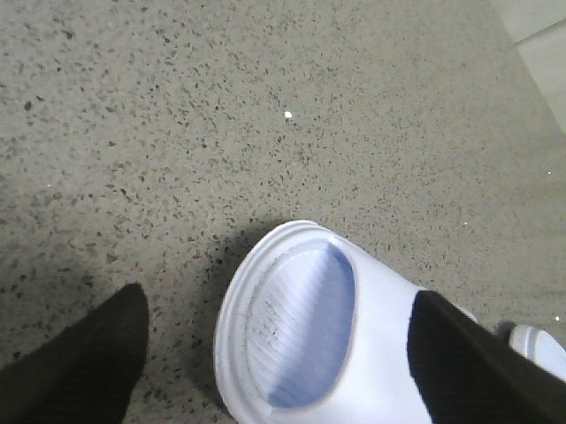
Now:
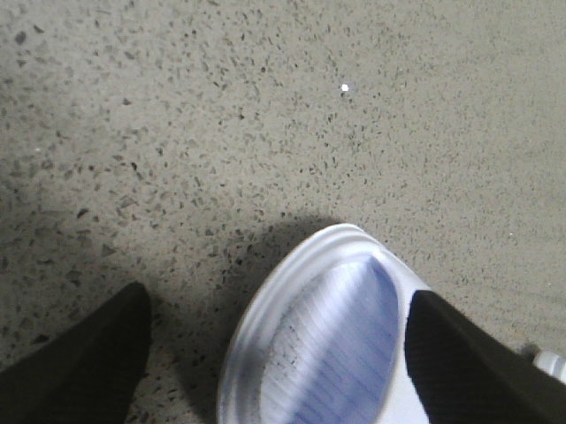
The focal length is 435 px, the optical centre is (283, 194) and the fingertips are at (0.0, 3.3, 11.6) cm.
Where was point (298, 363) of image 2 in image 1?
[279, 334]
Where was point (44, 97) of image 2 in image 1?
[50, 146]
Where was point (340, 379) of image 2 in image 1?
[317, 348]
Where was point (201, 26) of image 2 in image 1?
[162, 81]
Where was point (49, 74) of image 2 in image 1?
[51, 129]
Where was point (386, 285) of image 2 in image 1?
[349, 269]
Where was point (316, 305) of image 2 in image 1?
[286, 286]
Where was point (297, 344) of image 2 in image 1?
[275, 318]
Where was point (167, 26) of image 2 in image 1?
[136, 84]
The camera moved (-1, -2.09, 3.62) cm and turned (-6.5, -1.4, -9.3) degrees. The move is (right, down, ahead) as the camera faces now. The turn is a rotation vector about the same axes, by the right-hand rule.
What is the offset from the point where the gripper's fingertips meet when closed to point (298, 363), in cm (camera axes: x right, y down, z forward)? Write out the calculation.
Match in image 1: (279, 334)
Lens distortion: small
With the camera's turn undone = (279, 334) rotated by (6.5, 1.4, 9.3) degrees = (272, 280)
Shift in y = 280 − 363 = -83 px
Pixels from centre = 280 − 194 = 86 px
Depth = (focal length × move down − pixels from centre × move ahead) / shift = (435 × (-2.09) − 86 × 3.62) / (-83) = (-909.15 − 311.32) / (-83) = -1220.47 / (-83) = 14.7 cm
Right of the camera = (x − centre x) × depth / focal length = (298 − 283) × 14.7 / 435 = 0.5 cm
Down from the camera = (y − centre y) × depth / focal length = (363 − 194) × 14.7 / 435 = 5.7 cm
Offset = (right, down, depth) − fingertips = (0.5, 5.7, 14.7) − (0.0, 3.3, 11.6) = (0.5, 2.4, 3.1) cm
Would closing now pinch that exact spot? no
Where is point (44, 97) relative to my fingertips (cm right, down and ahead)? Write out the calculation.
Match in image 1: (50, 146)
Lens distortion: small
With the camera's turn undone = (50, 146) rotated by (6.5, 1.4, 9.3) degrees = (73, 59)
Shift in y = 59 − 97 = -38 px
Pixels from centre = 59 − 194 = -135 px
Depth = (focal length × move down − pixels from centre × move ahead) / shift = (435 × (-2.09) − (-135) × 3.62) / (-38) = (-909.15 − (-488.7)) / (-38) = -420.45 / (-38) = 11.1 cm
Right of the camera = (x − centre x) × depth / focal length = (44 − 283) × 11.1 / 435 = -6.1 cm
Down from the camera = (y − centre y) × depth / focal length = (97 − 194) × 11.1 / 435 = -2.5 cm
Offset = (right, down, depth) − fingertips = (-6.1, -2.5, 11.1) − (0.0, 3.3, 11.6) = (-6.1, -5.8, -0.5) cm
Would closing now pinch that exact spot? no
